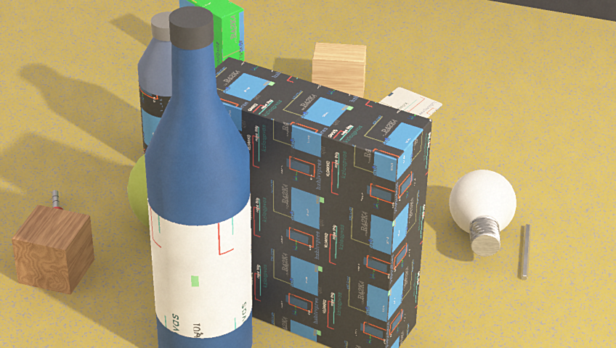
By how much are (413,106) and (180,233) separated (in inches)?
17.89

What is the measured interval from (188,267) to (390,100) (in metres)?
0.445

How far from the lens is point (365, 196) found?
99.6 cm

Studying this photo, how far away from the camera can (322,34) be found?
1501mm

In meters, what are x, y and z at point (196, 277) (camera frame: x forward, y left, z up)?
(1.015, 0.083, -0.077)

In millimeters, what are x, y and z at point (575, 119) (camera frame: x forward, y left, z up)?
(1372, -268, 54)

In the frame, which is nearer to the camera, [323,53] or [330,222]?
[330,222]

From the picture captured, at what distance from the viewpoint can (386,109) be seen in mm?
1014

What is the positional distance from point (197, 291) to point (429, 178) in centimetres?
34.1

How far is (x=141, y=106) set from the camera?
1.259 m

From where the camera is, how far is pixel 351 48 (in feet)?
4.534

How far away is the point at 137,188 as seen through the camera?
3.866ft

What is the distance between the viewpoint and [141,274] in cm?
117.2

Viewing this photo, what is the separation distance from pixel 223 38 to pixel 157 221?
0.399 metres

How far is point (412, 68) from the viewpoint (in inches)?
56.95

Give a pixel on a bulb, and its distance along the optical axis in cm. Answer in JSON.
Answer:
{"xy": [483, 208], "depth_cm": 117.8}

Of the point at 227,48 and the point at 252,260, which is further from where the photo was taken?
the point at 227,48

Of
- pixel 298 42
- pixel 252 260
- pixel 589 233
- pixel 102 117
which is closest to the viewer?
pixel 252 260
